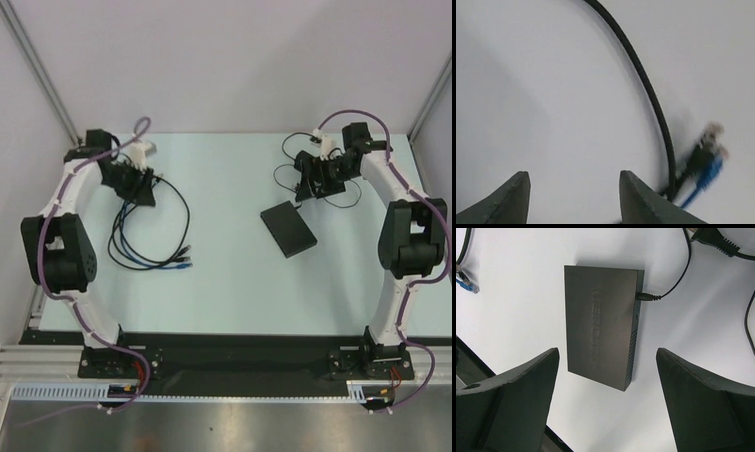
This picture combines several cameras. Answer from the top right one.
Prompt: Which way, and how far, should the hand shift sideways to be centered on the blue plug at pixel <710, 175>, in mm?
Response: right 126mm

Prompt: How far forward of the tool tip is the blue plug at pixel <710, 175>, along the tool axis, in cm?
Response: roughly 8.0cm

